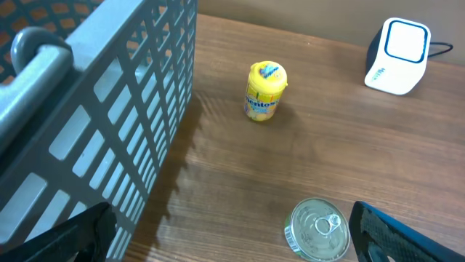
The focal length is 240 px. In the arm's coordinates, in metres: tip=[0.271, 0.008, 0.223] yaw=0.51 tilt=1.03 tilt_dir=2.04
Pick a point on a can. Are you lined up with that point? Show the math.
Can: at (267, 83)
Spot straight below the gripper: (217, 261)
Offset right in the image ≈ 0.058 m
Offset up in the image ≈ 0.217 m
Image right, in the arm's axes = (cos(yaw), sin(yaw)) = (cos(0.51), sin(0.51)) = (0.873, 0.488)
Image up, in the arm's axes = (-sin(yaw), cos(yaw)) = (-0.488, 0.873)
Move = offset right · image right + offset up · image up = 0.058 · (0.873, 0.488) + 0.217 · (-0.488, 0.873) = (-0.055, 0.218) m
Goal = tip + move = (0.271, 0.008) + (-0.055, 0.218) = (0.216, 0.226) m
Distance to move = √((-0.055)² + 0.218²) = 0.225 m
Lined up (within 0.02 m)? 0.225 ≥ 0.02, so no
